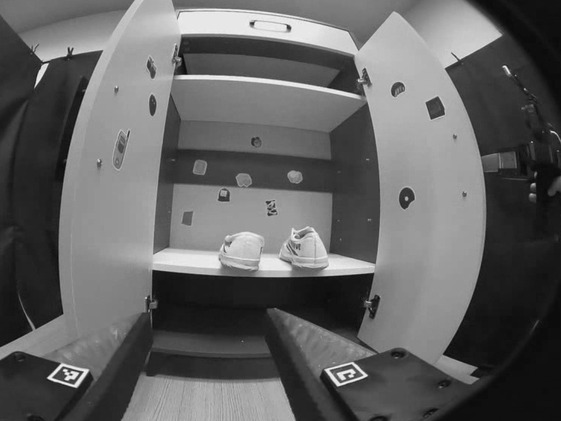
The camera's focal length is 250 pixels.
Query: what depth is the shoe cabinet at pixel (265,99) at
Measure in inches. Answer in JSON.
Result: {"answer_in": 21.3}
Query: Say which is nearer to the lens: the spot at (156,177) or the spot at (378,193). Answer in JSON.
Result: {"answer": "spot at (156,177)"}
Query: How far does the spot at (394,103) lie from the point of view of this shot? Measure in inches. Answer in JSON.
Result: {"answer_in": 16.3}
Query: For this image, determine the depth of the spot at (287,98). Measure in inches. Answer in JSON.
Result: {"answer_in": 21.2}
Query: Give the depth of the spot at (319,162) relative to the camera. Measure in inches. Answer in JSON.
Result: {"answer_in": 29.1}
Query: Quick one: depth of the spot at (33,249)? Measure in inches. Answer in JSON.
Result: {"answer_in": 22.7}
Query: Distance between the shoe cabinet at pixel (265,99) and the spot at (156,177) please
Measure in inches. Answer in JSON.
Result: {"answer_in": 13.9}
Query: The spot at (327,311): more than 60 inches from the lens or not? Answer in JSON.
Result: {"answer": false}
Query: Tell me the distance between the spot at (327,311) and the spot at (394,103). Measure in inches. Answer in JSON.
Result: {"answer_in": 24.4}
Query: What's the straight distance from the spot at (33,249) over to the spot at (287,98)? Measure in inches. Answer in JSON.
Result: {"answer_in": 44.0}
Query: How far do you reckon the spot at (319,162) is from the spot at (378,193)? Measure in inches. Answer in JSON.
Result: {"answer_in": 11.1}
